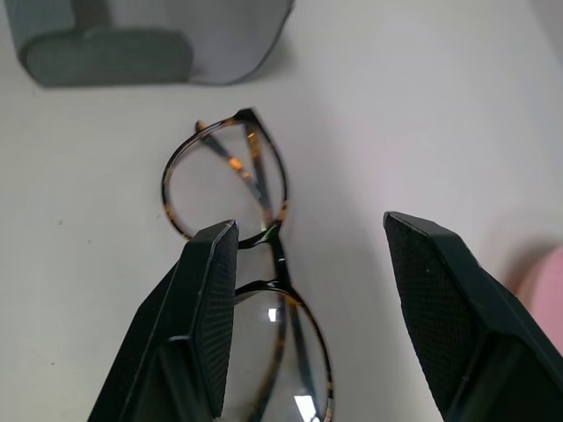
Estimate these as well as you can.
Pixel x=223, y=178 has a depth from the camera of 5.6 inches.
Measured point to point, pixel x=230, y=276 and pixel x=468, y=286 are 2.1 inches apart.
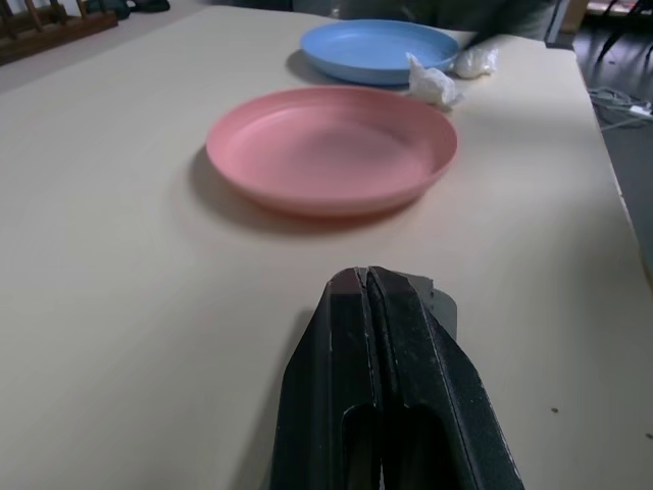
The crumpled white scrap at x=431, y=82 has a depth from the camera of 15.3 inches.
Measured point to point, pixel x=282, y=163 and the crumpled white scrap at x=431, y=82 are 7.1 inches apart.
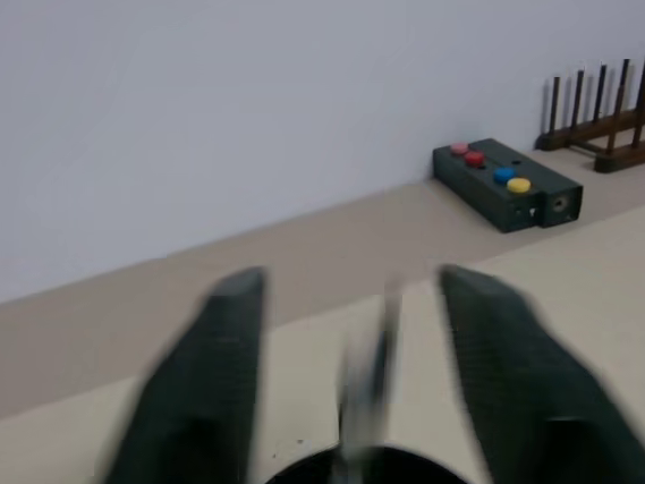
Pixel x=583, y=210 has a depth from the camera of 18.7 inches.
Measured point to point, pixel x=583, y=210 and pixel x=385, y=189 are 8.8 inches apart.
